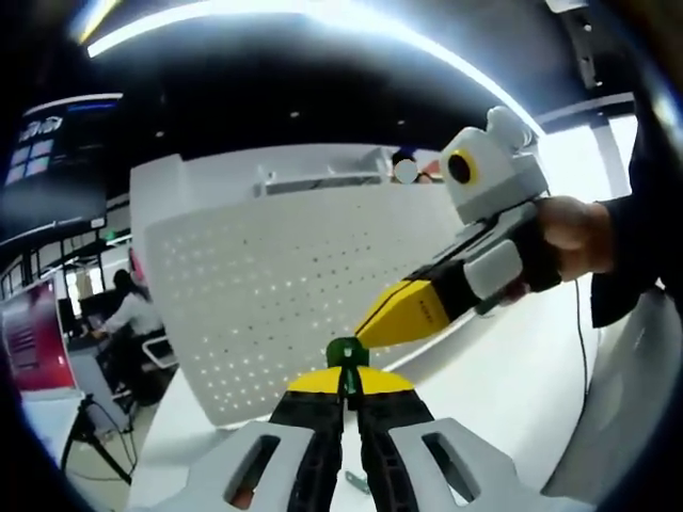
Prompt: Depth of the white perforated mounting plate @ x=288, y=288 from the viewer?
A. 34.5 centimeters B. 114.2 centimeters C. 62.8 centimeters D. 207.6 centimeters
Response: A

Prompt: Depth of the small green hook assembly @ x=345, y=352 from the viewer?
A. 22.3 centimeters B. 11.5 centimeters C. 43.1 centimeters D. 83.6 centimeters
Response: B

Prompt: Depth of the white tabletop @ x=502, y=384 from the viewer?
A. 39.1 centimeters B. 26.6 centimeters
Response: B

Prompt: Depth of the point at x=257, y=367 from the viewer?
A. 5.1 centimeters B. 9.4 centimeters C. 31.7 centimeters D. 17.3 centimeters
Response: C

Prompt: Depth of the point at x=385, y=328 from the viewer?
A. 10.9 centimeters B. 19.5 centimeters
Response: A

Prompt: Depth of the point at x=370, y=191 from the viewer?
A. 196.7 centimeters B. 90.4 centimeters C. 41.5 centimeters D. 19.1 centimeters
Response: C

